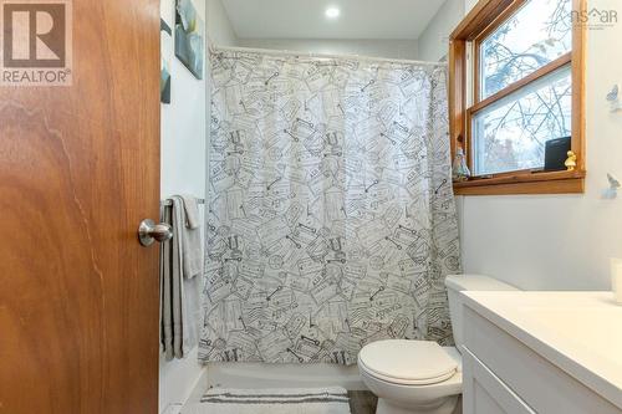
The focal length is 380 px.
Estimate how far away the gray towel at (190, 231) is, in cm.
159.7
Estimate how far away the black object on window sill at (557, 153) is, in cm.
142.3
